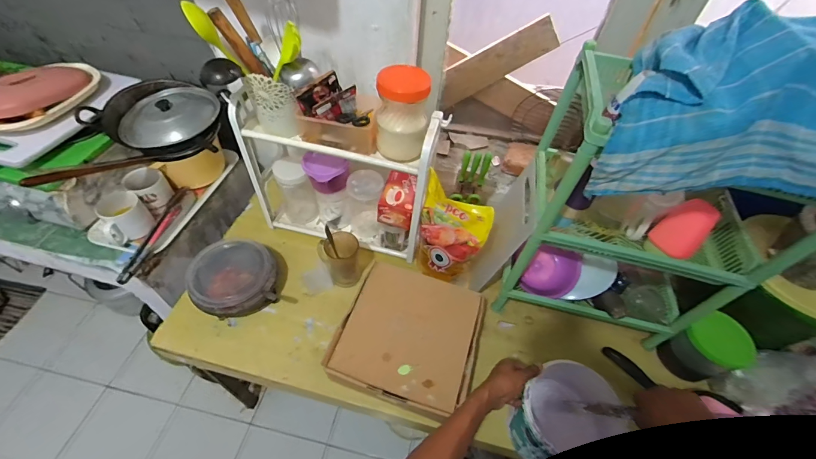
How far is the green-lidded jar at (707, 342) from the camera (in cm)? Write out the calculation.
Edges: (671, 372), (746, 330)
True span parallel to the image plane ≈ 18.4 cm
Apparent span = √((746 − 671)² + (372 − 330)²) = 86 px
Focal length ≈ 350 px
Depth = focal length × true span / apparent span = 350 × 18.4 / 86 = 74.9 cm
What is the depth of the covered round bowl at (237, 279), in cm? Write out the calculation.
Edges: (185, 279), (277, 279)
True span parallel to the image plane ≈ 21.3 cm
Apparent span = 277 − 185 = 92 px
Depth = focal length × true span / apparent span = 350 × 21.3 / 92 = 81.0 cm
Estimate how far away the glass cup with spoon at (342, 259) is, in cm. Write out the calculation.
Edges: (339, 230), (342, 287)
True span parallel to the image plane ≈ 13.5 cm
Apparent span = √((342 − 339)² + (287 − 230)²) = 57 px
Depth = focal length × true span / apparent span = 350 × 13.5 / 57 = 82.9 cm
